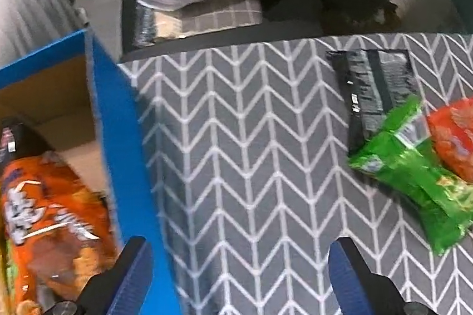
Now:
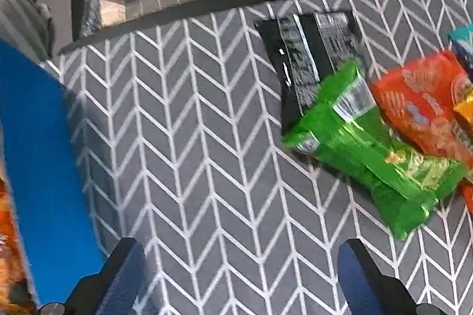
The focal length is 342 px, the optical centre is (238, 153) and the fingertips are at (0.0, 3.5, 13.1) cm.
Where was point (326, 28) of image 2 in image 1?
[388, 65]
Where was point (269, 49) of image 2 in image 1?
[338, 79]
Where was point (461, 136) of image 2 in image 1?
out of view
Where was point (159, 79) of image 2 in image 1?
[235, 94]
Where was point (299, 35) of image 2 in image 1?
[365, 69]
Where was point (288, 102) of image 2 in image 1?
[355, 127]
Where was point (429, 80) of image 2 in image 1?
[471, 118]
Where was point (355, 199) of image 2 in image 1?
[403, 217]
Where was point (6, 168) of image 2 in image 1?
[105, 161]
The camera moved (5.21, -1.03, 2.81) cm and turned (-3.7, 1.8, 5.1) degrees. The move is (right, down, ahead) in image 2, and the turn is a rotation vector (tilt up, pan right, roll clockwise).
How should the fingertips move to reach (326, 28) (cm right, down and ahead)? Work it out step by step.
Same point in image 1: (388, 65)
Lens distortion: too large to triangulate
Depth ≈ 27.3 cm
Right of the camera ≈ 7.6 cm
Down from the camera ≈ -10.8 cm
From the fingertips = (right, down, depth) - fingertips = (7.6, -10.8, 27.3) - (0.0, 3.5, 13.1) = (7.6, -14.3, 14.2) cm
Is that point where the fingertips would close? no
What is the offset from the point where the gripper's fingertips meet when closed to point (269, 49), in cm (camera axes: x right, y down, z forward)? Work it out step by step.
Same point in image 1: (338, 79)
Lens distortion: too large to triangulate
Depth ≈ 27.8 cm
Right of the camera ≈ 2.6 cm
Down from the camera ≈ -8.8 cm
From the fingertips = (right, down, depth) - fingertips = (2.6, -8.8, 27.8) - (0.0, 3.5, 13.1) = (2.6, -12.3, 14.7) cm
Is that point where the fingertips would close? no
